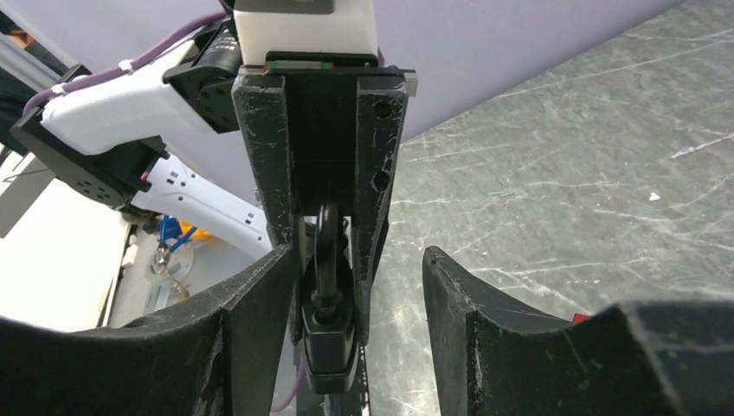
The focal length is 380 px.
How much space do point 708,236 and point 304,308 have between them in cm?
48.0

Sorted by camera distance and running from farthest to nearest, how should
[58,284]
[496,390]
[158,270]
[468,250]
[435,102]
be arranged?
[58,284] → [158,270] → [435,102] → [468,250] → [496,390]

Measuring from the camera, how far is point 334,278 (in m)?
0.16

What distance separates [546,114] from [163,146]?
0.58 meters

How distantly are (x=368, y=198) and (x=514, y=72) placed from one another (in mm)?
653

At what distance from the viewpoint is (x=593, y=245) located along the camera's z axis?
0.48 meters

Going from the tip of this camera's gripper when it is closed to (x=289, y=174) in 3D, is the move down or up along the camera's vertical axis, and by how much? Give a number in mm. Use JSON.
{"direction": "up", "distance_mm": 33}

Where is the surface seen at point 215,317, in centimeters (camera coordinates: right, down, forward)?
(-3.4, 2.4, 8.0)

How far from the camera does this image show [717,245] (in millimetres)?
411

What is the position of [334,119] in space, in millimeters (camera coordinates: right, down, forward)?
(-18, -40, 171)

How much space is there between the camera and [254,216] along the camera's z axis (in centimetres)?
50.6

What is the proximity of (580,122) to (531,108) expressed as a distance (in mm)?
92

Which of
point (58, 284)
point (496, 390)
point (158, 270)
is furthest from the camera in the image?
point (58, 284)

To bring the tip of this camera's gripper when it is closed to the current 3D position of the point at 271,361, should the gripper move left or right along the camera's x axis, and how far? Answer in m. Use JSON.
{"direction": "left", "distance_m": 0.026}

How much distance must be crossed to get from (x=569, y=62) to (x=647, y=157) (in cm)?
25.7

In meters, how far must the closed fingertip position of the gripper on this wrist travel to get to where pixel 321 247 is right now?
0.02

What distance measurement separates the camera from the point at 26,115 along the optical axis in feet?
1.15

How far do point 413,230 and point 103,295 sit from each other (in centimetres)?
284.7

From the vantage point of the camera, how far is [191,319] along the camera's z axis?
3.01 inches

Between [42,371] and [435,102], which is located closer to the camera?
[42,371]

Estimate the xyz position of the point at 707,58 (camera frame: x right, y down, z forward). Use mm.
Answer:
(489, -216, 544)

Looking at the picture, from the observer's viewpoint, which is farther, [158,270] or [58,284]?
[58,284]

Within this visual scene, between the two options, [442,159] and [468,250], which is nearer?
[468,250]

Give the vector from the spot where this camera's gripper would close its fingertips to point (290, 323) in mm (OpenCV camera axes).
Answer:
(-34, 37, 28)

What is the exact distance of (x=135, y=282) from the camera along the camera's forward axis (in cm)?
256.7

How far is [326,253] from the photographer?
156 millimetres

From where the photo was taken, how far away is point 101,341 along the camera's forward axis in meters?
0.04
